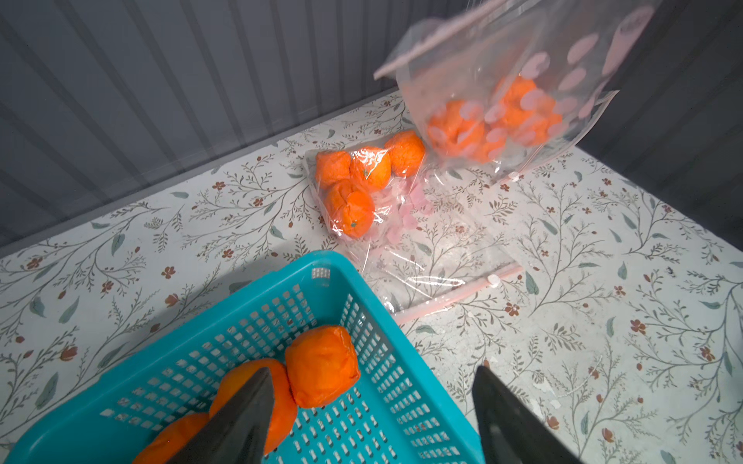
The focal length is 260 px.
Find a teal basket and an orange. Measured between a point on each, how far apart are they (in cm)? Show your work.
Teal basket: at (396, 419), depth ≈ 26.1 cm
Orange: at (321, 355), depth ≈ 23.9 cm
Difference across the image ≈ 9.9 cm
Depth difference = 26.1 - 23.9 = 2.2 cm
Distance = sqrt(difference across the image^2 + depth difference^2) = sqrt(9.9^2 + 2.2^2) = 10.1 cm
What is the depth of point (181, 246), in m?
0.364
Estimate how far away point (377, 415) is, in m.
0.271
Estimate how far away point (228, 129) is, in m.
0.450
